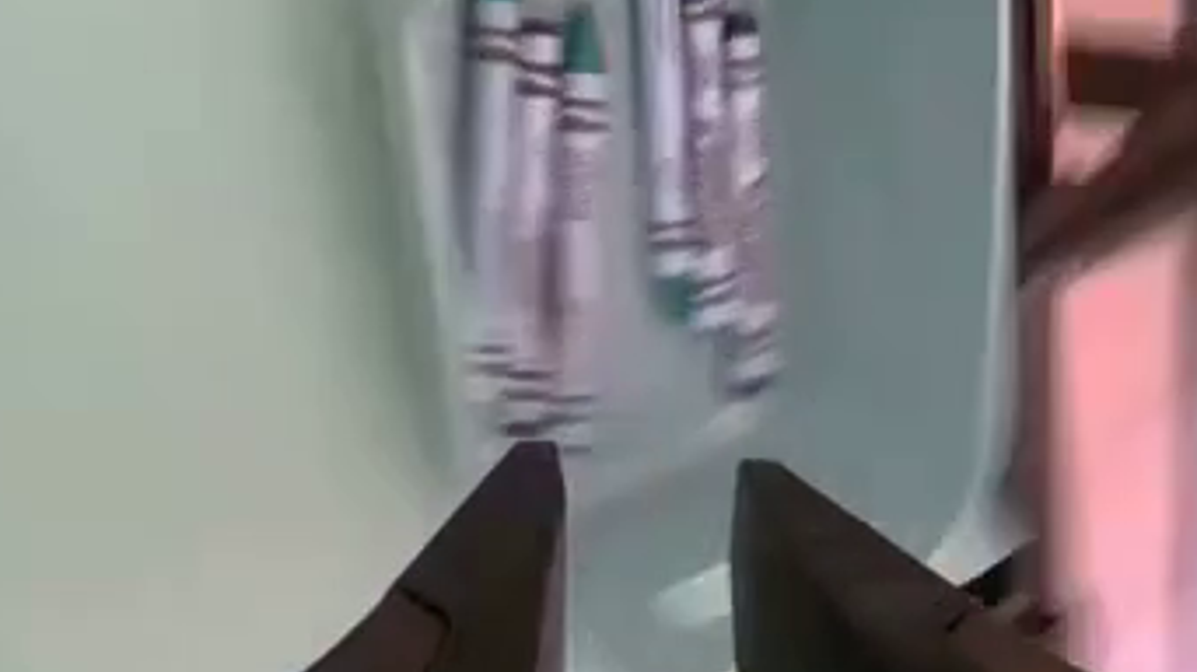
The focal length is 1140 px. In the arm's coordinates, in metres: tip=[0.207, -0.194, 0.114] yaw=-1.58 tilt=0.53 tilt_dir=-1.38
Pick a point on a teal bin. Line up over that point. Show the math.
Teal bin: at (712, 173)
Going straight down, the gripper lands at: (328, 301)
Gap right in the image ~ 0.093 m
Gap up in the image ~ 0.014 m
Image right, in the arm's axes = (cos(yaw), sin(yaw)) = (cos(-1.58), sin(-1.58)) = (-0.009, -1.000)
Image up, in the arm's axes = (-sin(yaw), cos(yaw)) = (1.000, -0.009)
Move = gap right * image right + gap up * image up = 0.093 * (-0.009, -1.000) + 0.014 * (1.000, -0.009) = (0.013, -0.093) m
Target = tip + move = (0.207, -0.194) + (0.013, -0.093) = (0.220, -0.287) m
Distance to move = sqrt(0.013**2 + (-0.093)**2) = 0.094 m
Lined up before the move (within 0.02 m)? 0.094 >= 0.02, so no
